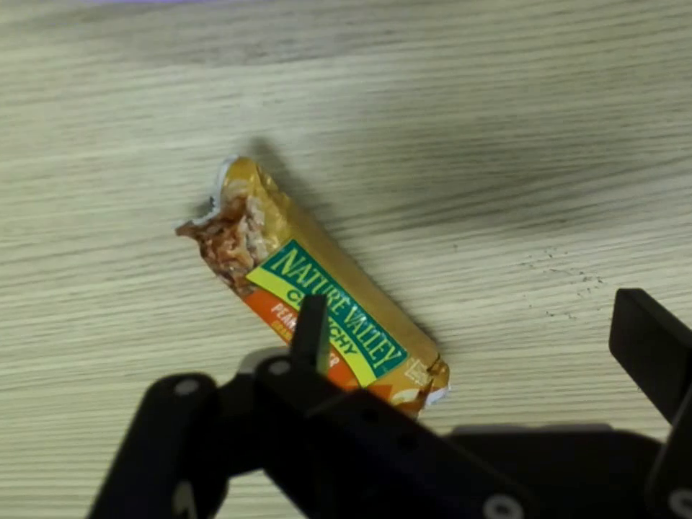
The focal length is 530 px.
Could you estimate how far pixel x=460, y=197 is from the camera?
(A) 0.902 m (B) 0.099 m (C) 0.207 m (D) 0.432 m
(C) 0.207 m
How much farther than pixel x=510, y=440 is pixel x=651, y=234 from the camera?
(A) 0.183 m (B) 0.109 m (C) 0.308 m (D) 0.065 m
(B) 0.109 m
what is distance of the gold Nature Valley bar at pixel x=357, y=317 to the camera
(A) 0.352 m (B) 0.216 m (C) 0.573 m
(B) 0.216 m
Find the distance between pixel x=646, y=305 and the camera.
(A) 0.030 m (B) 0.065 m (C) 0.142 m (D) 0.309 m
(C) 0.142 m
Estimate depth: pixel x=538, y=312.
(A) 0.354 m (B) 0.225 m
(B) 0.225 m
Tell me the distance from the viewpoint to pixel x=114, y=267.
(A) 0.239 m (B) 0.134 m (C) 0.424 m (D) 0.753 m
(A) 0.239 m
Estimate the distance from the camera to pixel x=28, y=351.
(A) 0.144 m (B) 0.265 m
(B) 0.265 m
